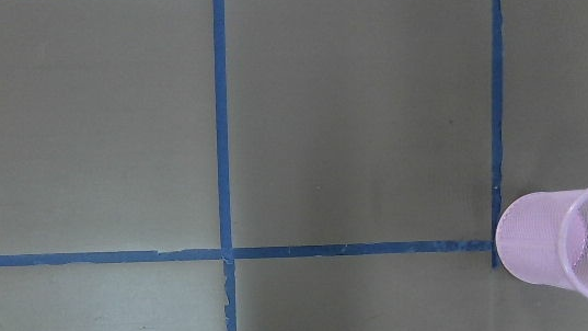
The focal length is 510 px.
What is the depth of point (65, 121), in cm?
45.0
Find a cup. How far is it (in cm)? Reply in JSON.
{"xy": [550, 244], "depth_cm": 37.4}
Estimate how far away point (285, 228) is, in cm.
45.6
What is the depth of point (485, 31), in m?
0.447
